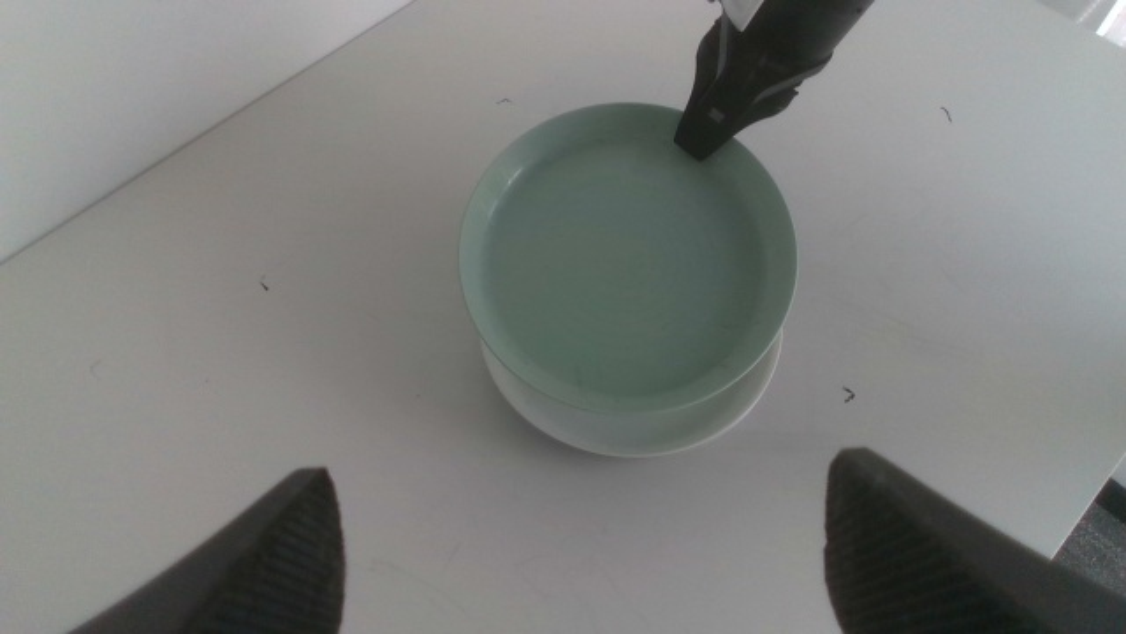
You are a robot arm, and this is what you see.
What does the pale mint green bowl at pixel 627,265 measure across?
17.2 cm wide.

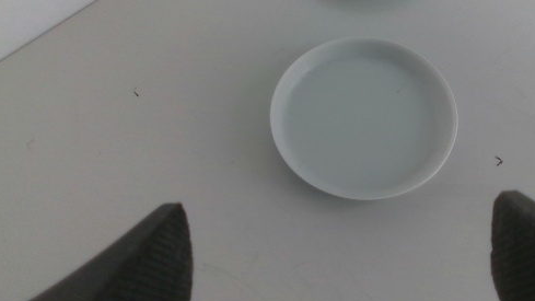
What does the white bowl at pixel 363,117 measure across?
19.1 cm wide.

